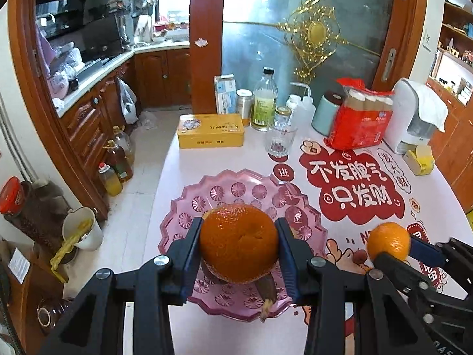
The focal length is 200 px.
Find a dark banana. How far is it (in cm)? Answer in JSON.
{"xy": [269, 294], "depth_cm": 23.7}
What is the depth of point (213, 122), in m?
0.557
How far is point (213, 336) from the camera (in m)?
0.241
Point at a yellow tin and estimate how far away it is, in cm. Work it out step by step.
Pixel: (210, 131)
Edge pixels: (176, 132), (244, 129)
Size in pixels = sqrt((244 - 176)**2 + (132 - 129)**2) = 68 px
Actual size ~ 18.5 cm
Distance = focal length * actual size / size in pixels = 200 * 18.5 / 68 = 54.4 cm
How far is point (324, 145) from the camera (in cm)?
60.5
